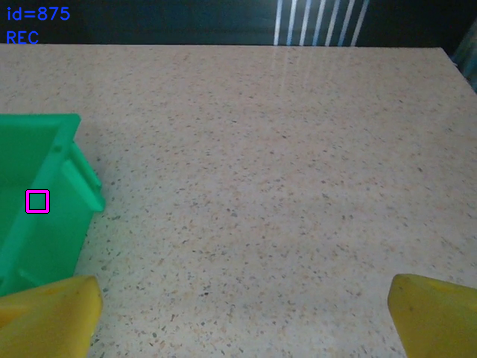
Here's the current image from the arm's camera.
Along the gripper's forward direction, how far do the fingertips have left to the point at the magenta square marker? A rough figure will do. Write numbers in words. Eight centimetres
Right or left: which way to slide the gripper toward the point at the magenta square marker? Left
